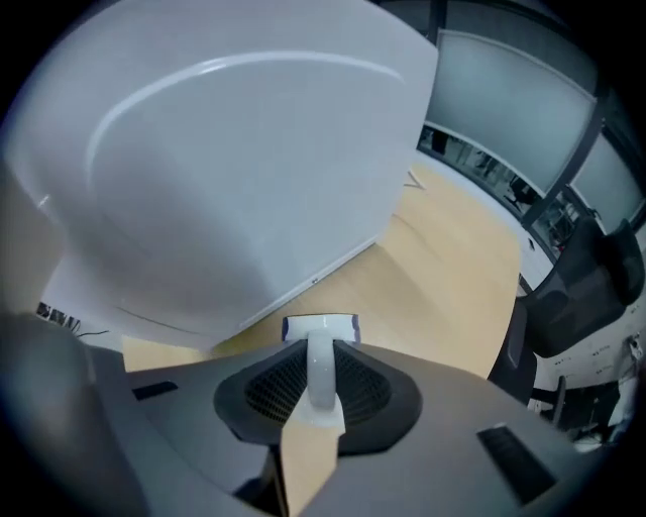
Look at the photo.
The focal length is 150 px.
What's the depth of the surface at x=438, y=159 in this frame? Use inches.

60.6

